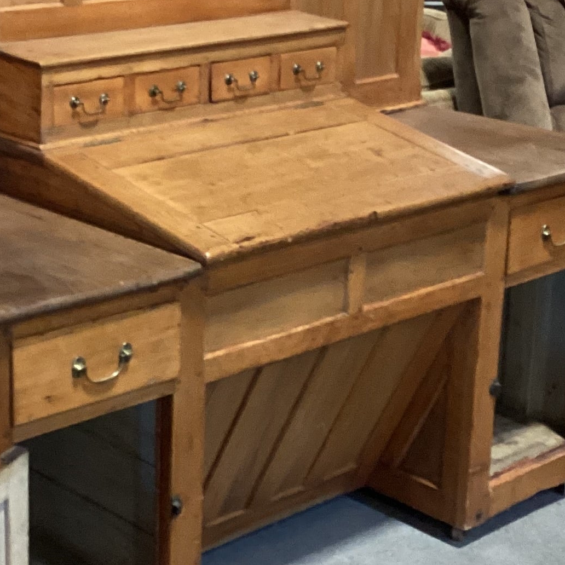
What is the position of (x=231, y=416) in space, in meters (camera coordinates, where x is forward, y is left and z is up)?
(2.72, 0.09, -0.25)

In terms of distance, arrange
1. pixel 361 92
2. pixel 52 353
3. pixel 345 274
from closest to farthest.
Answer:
pixel 52 353 < pixel 345 274 < pixel 361 92

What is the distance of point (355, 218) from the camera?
248 cm

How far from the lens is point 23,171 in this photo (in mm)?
2505

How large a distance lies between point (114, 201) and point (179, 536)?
561 mm

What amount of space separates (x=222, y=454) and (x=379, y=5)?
40.8 inches

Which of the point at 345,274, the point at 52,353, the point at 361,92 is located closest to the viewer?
the point at 52,353

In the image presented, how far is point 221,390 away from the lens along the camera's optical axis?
2.63 metres

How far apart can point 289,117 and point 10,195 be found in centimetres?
56

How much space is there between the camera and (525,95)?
333 cm

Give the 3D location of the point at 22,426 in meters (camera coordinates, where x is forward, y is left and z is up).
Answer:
(2.14, 0.37, -0.21)

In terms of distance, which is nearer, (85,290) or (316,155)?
(85,290)

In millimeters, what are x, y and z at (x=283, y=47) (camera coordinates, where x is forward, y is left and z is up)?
(2776, -1, 441)

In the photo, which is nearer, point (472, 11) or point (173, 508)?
point (173, 508)

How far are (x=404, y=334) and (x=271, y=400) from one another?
31 cm

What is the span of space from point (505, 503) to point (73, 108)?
131 cm

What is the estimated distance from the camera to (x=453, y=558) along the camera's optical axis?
303 centimetres

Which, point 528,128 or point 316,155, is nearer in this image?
point 316,155

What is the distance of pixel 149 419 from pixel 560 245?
103cm

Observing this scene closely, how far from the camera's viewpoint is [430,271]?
9.01ft

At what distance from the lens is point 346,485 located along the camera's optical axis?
323 centimetres

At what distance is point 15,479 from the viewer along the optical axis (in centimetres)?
210

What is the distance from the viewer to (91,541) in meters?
2.63
